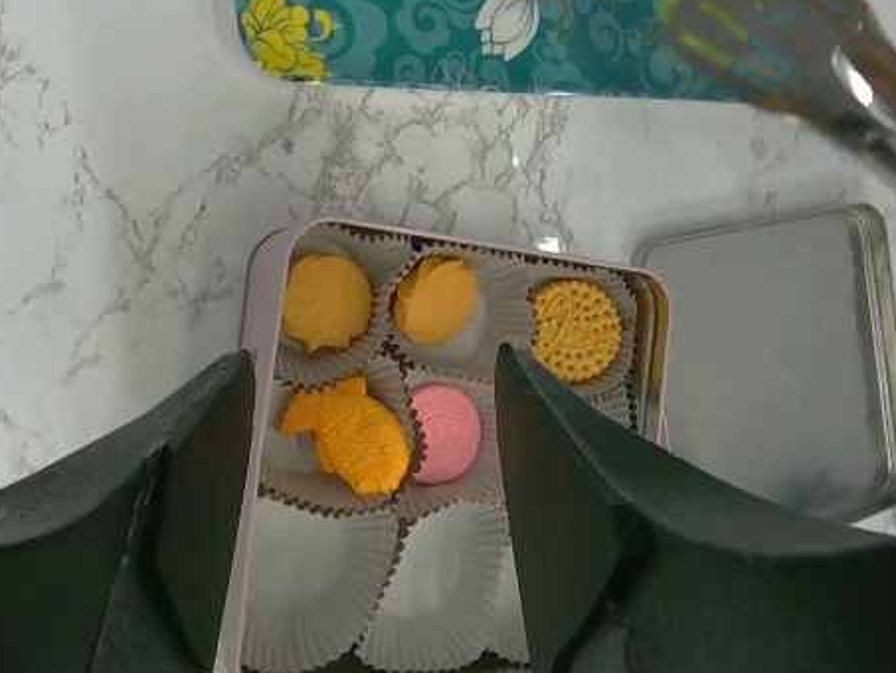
Q1. After a top-bottom mirror of this image, would the lid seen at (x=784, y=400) sit in the left or right half?
A1. right

Q2. From the viewpoint of someone looking back toward the camera, is the lid on their right or left?
A2. left

